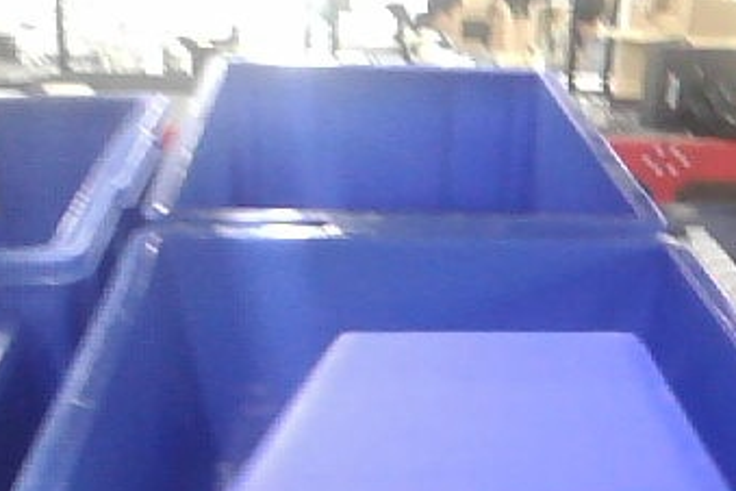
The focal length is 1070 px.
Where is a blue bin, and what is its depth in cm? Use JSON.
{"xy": [309, 142], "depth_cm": 108.1}
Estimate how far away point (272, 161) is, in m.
1.083
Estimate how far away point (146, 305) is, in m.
0.597
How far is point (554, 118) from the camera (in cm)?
101.0
